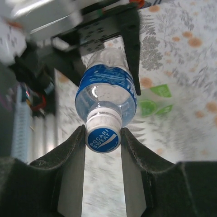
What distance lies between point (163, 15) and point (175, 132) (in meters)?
0.428

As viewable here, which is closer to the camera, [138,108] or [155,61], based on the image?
[138,108]

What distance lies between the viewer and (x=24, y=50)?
403mm

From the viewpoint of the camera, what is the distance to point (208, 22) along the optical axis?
0.561m

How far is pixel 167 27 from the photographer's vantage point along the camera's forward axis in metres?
0.582

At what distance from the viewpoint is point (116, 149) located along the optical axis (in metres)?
0.094

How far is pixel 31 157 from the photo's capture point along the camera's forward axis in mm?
434

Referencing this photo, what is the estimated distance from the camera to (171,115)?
429 mm

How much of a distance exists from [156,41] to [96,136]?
1.716 feet

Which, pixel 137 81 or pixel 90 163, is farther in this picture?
pixel 137 81

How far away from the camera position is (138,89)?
244mm

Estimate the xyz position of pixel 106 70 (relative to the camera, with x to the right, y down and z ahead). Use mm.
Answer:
(-2, -40, 188)

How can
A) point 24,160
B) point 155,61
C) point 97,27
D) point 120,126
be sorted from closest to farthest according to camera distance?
1. point 120,126
2. point 97,27
3. point 24,160
4. point 155,61

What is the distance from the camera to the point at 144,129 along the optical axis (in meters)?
0.424

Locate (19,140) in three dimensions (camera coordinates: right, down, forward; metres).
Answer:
(-0.235, 0.084, 0.463)

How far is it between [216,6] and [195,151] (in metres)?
0.513

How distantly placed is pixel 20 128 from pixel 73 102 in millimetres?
161
